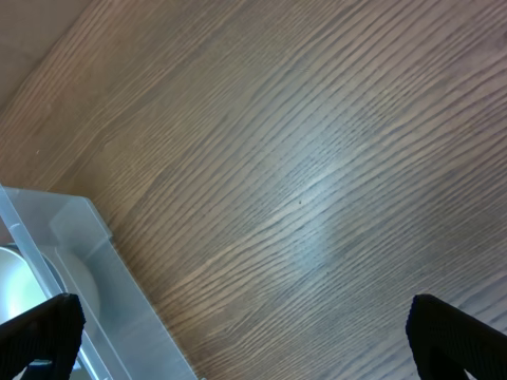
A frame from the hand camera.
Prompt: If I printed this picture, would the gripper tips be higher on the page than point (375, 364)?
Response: Yes

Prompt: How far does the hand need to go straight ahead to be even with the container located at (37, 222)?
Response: Around 235 mm

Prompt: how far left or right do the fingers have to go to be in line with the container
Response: Left: 213 mm

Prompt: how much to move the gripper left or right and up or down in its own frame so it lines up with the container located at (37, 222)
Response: Left: 213 mm, down: 108 mm

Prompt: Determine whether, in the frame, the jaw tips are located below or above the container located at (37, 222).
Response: Below

